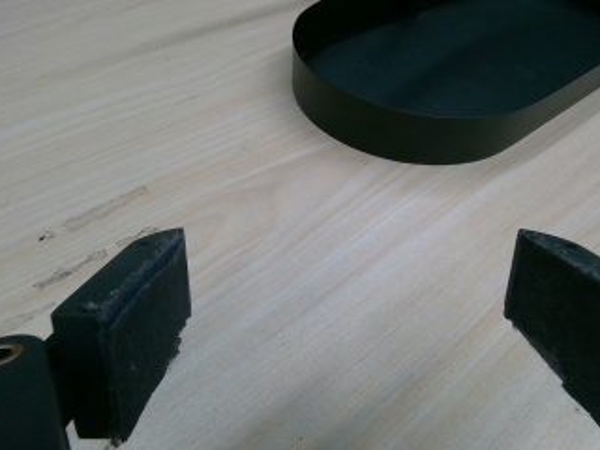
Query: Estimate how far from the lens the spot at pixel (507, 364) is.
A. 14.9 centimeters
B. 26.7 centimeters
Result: A
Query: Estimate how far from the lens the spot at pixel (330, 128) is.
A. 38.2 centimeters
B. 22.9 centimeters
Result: B
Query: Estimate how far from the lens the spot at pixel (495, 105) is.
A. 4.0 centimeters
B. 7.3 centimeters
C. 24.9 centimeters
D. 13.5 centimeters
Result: C
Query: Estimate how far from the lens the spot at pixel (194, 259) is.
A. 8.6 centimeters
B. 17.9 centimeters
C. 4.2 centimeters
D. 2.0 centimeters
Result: B
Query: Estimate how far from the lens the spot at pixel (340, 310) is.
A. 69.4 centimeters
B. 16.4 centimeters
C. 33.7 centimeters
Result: B
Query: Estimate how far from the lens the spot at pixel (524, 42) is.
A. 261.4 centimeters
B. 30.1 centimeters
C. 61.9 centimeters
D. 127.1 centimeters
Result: B
